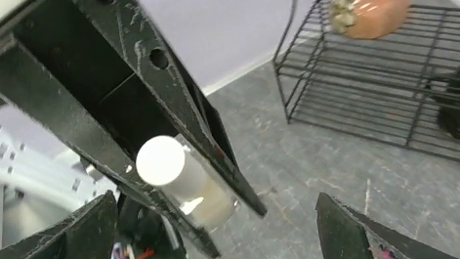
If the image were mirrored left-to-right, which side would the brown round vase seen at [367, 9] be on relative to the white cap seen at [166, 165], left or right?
left
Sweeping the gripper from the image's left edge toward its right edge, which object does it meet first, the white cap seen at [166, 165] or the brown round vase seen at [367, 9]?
the white cap
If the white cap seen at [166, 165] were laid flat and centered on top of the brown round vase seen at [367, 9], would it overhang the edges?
no
